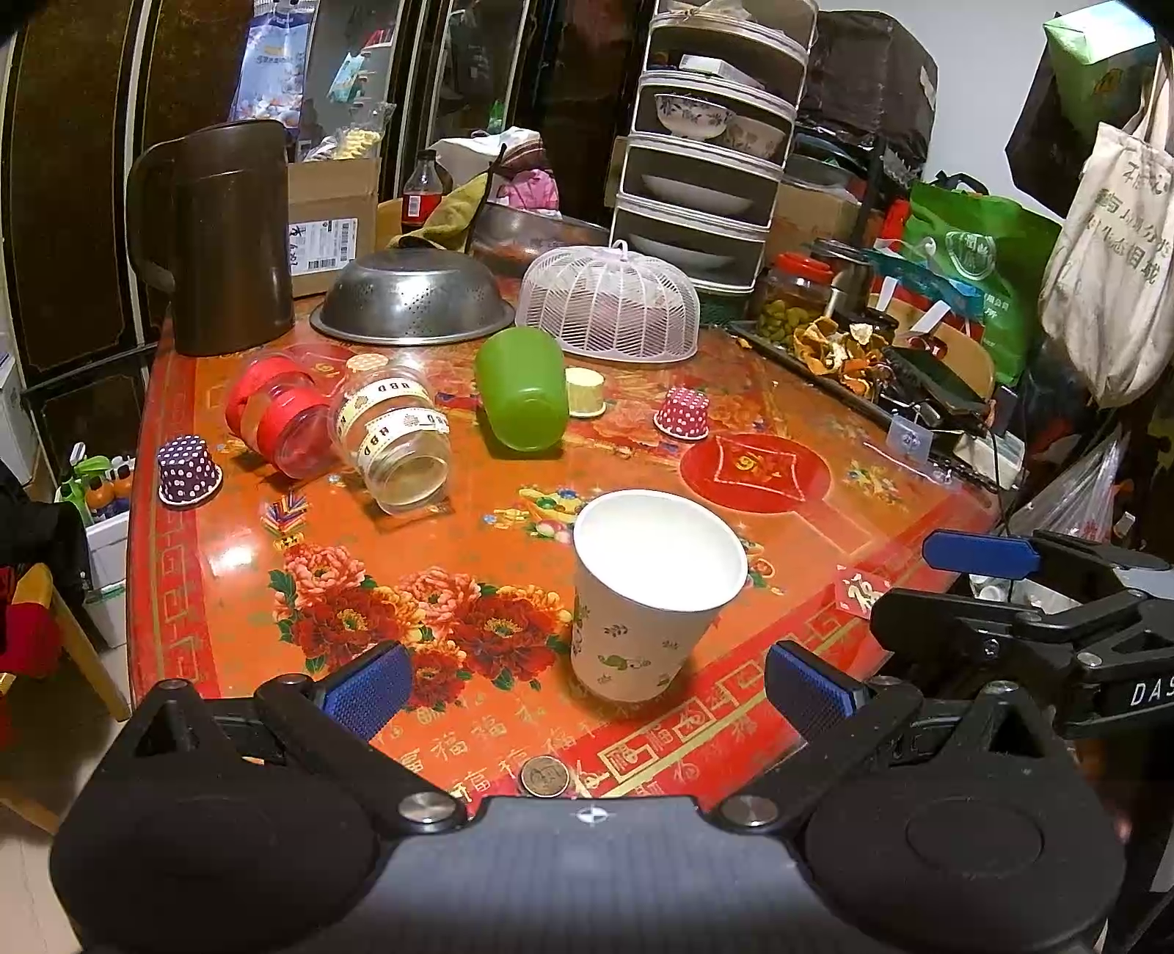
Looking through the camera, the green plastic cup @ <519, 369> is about 38.0 cm away.
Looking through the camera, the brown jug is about 44.1 cm away.
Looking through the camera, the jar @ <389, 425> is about 29.7 cm away.
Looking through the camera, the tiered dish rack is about 67.5 cm away.
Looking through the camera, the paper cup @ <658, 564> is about 21.1 cm away.
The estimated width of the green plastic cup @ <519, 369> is 6.2 cm.
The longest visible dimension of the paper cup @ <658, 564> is 9.1 cm.
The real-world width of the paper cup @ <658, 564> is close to 6.0 cm.
